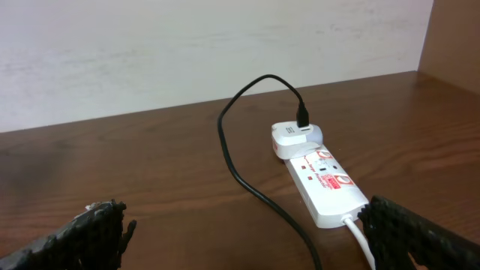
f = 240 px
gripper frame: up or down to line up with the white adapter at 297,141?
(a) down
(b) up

(a) down

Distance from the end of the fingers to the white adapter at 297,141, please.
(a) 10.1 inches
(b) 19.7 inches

(a) 10.1 inches

